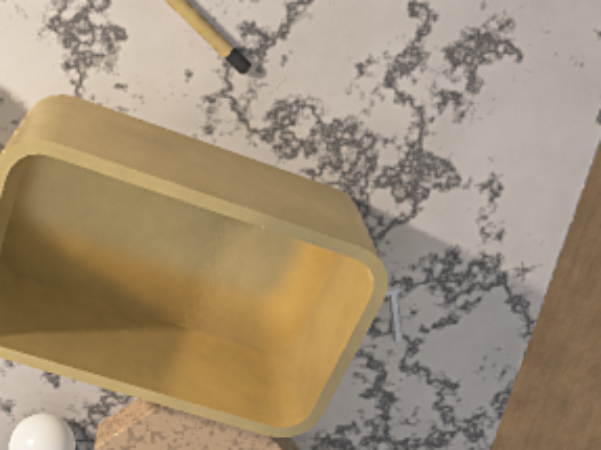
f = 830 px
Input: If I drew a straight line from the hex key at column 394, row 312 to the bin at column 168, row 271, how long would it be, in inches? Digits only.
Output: 5.4
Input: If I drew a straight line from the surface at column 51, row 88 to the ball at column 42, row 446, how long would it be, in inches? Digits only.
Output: 8.2
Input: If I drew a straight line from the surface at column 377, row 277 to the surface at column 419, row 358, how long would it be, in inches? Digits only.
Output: 5.2
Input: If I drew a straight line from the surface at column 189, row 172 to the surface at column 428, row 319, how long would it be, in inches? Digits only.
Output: 7.5
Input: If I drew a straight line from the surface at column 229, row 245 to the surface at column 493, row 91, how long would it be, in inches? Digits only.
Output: 6.4
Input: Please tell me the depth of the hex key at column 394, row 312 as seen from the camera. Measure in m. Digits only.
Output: 0.497
